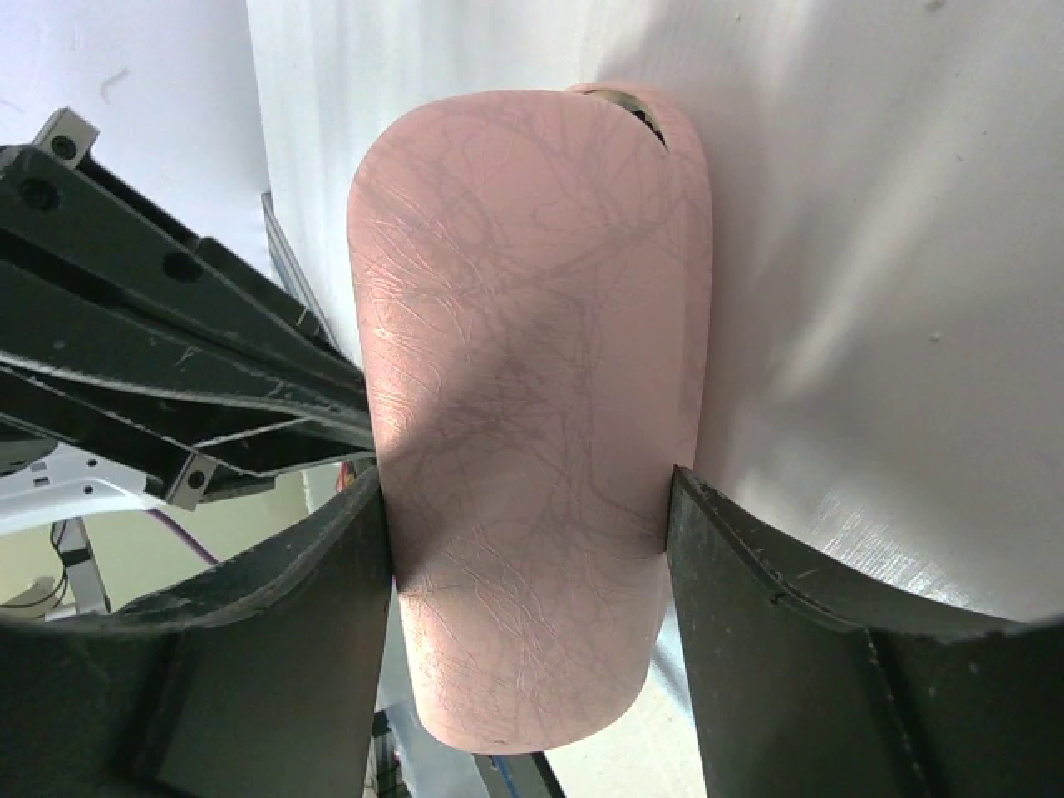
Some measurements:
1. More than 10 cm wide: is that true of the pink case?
no
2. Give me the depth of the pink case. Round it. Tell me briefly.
11 cm, roughly.
